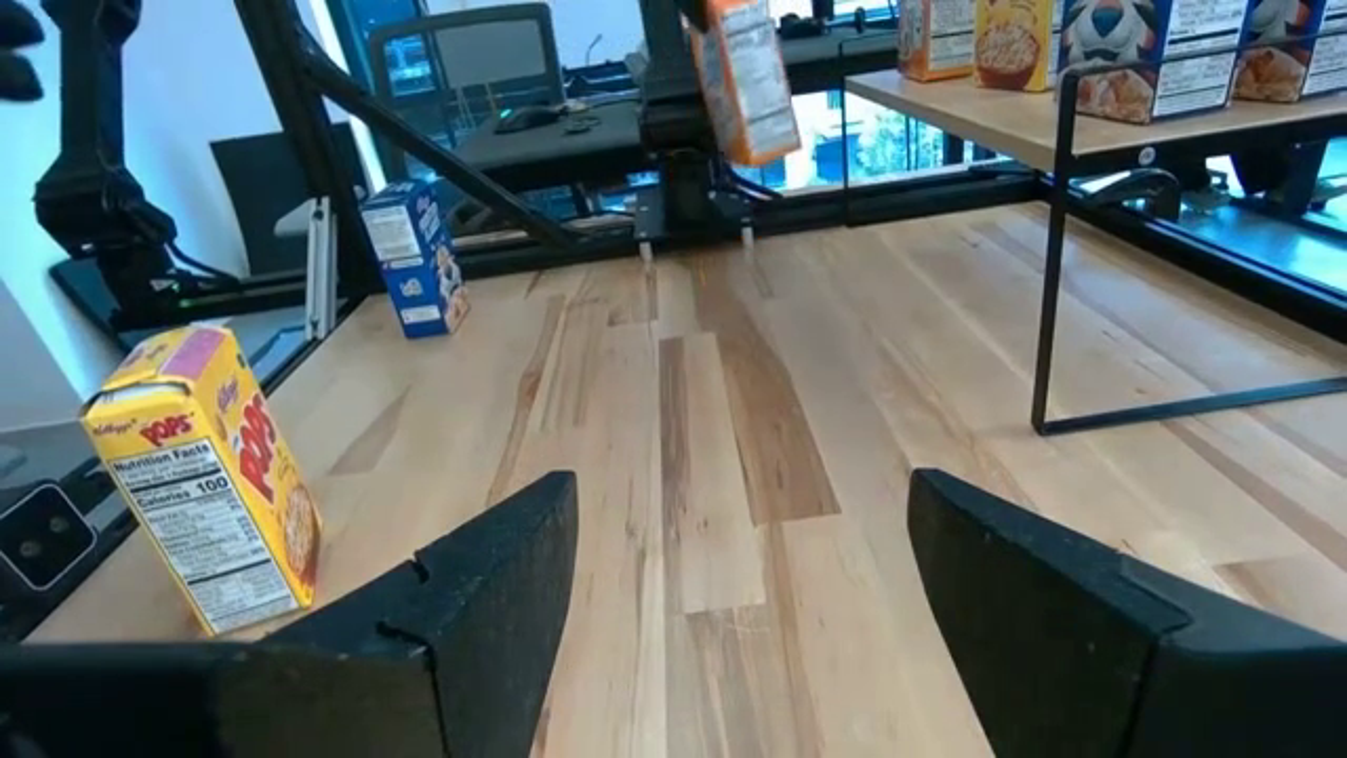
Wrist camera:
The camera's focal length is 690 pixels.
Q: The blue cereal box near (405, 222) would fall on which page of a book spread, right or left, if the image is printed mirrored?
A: Right.
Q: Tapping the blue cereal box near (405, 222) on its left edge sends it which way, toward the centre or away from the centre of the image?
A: Toward the centre.
